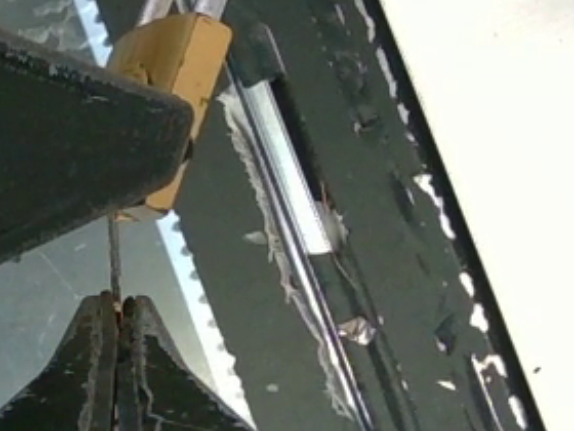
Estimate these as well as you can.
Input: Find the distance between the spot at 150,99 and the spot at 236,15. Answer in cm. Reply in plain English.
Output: Around 22.6cm.
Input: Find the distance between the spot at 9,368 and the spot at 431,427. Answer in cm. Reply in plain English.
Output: Around 24.5cm.
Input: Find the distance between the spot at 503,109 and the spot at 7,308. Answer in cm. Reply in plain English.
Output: Around 28.5cm.
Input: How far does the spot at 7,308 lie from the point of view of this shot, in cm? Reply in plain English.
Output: Approximately 46.2cm.
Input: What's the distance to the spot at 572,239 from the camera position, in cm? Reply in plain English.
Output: Approximately 29.6cm.
